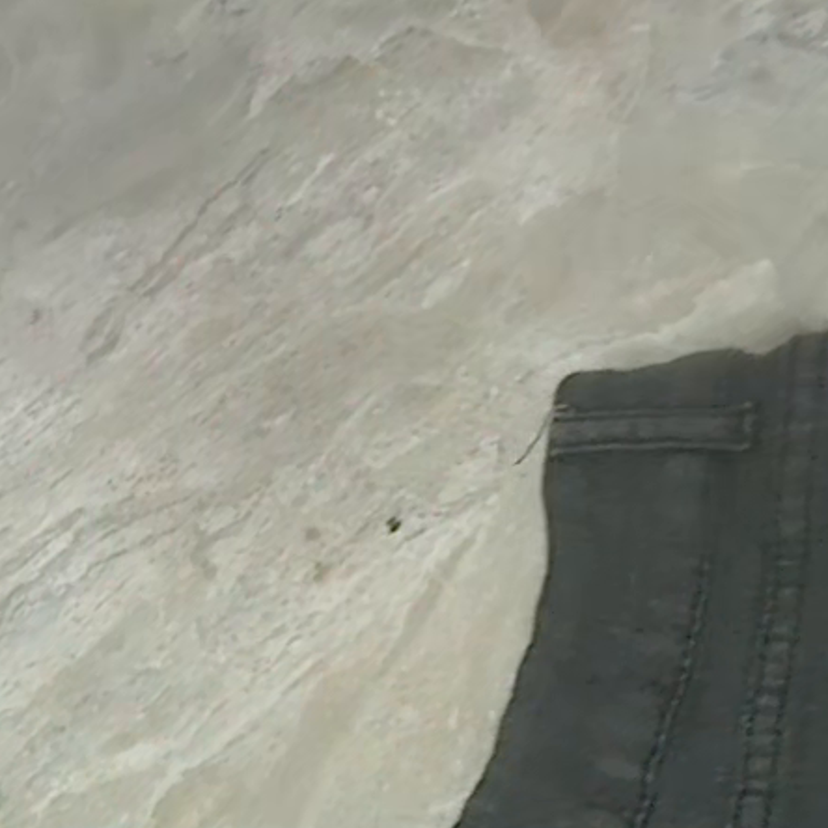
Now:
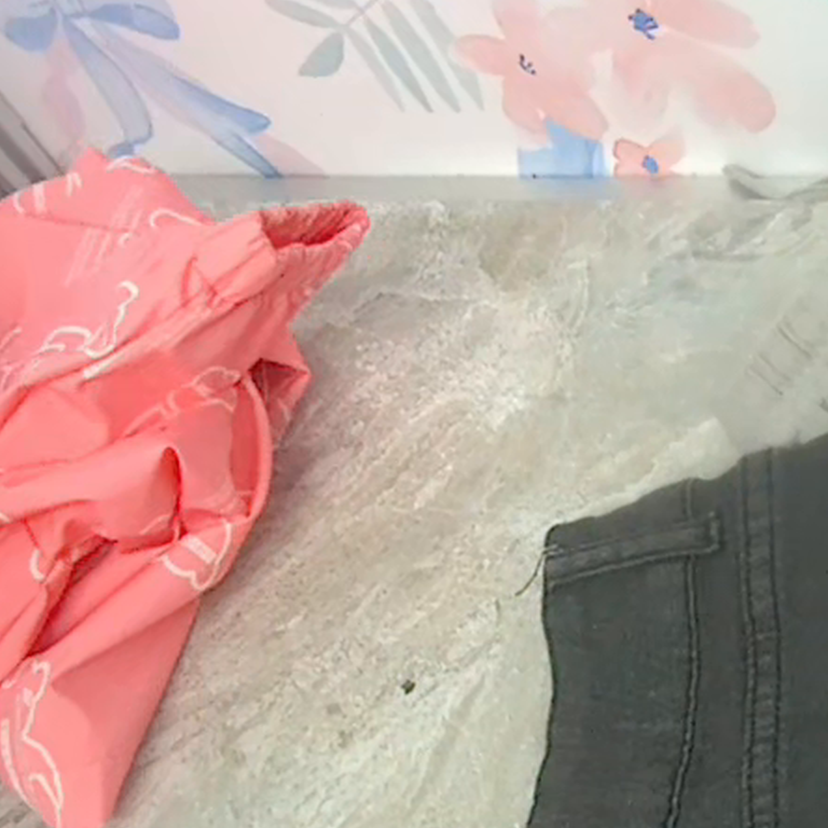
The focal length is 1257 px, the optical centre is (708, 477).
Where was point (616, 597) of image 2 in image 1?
[627, 480]
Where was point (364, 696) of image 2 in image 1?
[346, 526]
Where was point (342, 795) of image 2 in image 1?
[312, 635]
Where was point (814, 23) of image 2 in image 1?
out of view
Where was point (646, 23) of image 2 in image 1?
out of view
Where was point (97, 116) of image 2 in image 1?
out of view
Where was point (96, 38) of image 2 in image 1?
out of view
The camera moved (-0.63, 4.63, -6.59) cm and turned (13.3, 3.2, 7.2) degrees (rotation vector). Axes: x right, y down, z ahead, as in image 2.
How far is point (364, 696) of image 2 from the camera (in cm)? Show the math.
In image 1: (346, 526)
Lens distortion: small, but non-square pixels can throw off triangulation
Estimated depth ≈ 43.2 cm
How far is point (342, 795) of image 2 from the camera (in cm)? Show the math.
In image 1: (312, 635)
Lens distortion: small, but non-square pixels can throw off triangulation
Estimated depth ≈ 41.2 cm
